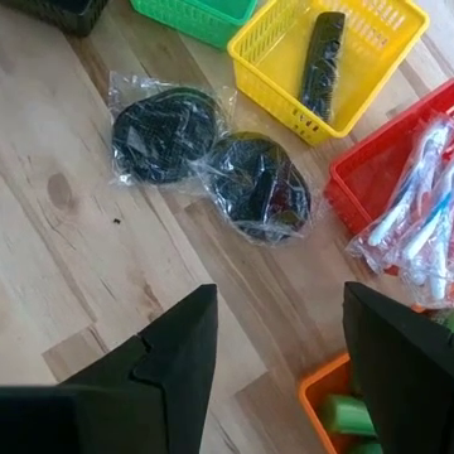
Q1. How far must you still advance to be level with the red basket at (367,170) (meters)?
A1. 0.265 m

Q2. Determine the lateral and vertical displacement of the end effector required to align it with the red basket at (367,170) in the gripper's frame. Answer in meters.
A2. right 0.097 m / down 0.025 m

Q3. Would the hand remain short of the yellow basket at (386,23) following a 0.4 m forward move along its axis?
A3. no

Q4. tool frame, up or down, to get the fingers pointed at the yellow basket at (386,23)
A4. up

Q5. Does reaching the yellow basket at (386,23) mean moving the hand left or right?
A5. right

